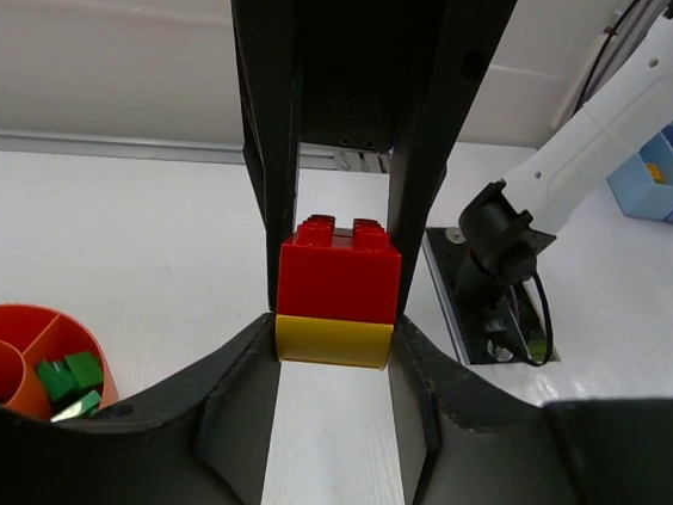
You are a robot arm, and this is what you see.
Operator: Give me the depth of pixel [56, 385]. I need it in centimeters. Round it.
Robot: 33 cm
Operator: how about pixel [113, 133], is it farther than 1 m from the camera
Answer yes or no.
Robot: No
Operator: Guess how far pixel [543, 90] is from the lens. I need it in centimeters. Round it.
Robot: 73 cm
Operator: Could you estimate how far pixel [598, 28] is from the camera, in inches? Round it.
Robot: 26 in
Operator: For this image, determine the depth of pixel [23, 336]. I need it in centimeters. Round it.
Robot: 36 cm
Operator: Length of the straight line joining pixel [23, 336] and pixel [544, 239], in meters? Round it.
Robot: 0.46 m
